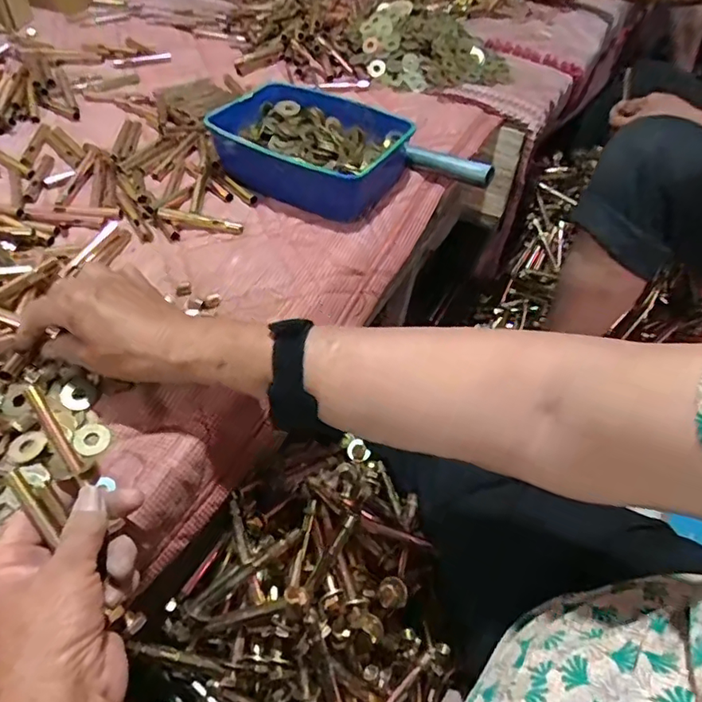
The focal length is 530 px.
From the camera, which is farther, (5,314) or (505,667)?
(5,314)

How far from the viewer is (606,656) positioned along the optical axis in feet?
0.990

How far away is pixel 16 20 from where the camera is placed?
2.850ft

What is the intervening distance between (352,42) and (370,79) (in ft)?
0.265

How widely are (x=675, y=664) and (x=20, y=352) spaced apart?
469 mm

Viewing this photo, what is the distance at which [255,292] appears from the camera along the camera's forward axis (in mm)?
493

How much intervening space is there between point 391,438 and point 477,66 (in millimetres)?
736

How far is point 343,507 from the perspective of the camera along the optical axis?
50.2 centimetres

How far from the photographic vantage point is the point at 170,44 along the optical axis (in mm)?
863

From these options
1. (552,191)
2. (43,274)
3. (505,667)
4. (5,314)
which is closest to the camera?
(505,667)

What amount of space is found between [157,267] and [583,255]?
22.82 inches

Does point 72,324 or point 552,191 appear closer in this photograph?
point 72,324

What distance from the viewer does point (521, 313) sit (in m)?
1.066

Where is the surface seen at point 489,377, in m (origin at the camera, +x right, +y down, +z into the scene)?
(0.084, 0.016, 0.324)

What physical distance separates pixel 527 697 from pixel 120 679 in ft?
0.729

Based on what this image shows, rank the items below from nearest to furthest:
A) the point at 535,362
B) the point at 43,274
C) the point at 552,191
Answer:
the point at 535,362, the point at 43,274, the point at 552,191

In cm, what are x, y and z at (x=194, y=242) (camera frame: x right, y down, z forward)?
(-15.9, -11.1, 54.4)

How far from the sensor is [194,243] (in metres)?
0.542

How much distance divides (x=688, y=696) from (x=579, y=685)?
6.2cm

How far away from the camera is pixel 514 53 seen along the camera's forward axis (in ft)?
3.074

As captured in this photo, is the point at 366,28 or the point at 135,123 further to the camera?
the point at 366,28

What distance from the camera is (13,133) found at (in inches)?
25.80

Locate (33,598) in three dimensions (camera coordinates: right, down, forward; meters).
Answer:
(-0.155, 0.121, 0.261)
